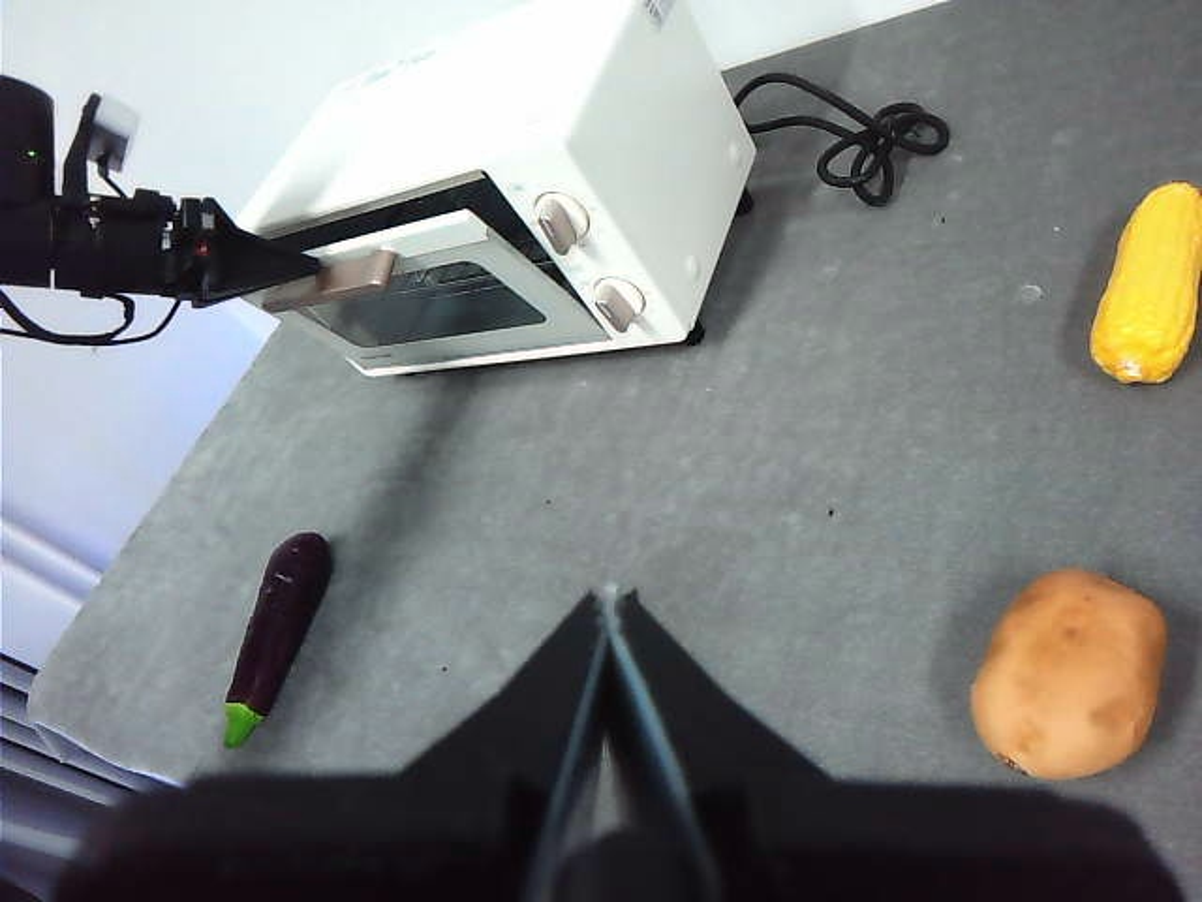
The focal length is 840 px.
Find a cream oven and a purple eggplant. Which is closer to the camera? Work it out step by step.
Cream oven: pixel (547, 132), depth: about 49.3 cm
Purple eggplant: pixel (278, 630), depth: about 64.5 cm
Compare the depths: 49.3 < 64.5
Answer: cream oven
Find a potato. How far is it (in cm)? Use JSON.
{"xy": [1071, 673], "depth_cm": 33.0}
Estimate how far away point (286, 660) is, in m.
0.65
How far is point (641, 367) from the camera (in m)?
0.65
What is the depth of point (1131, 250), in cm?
45.0
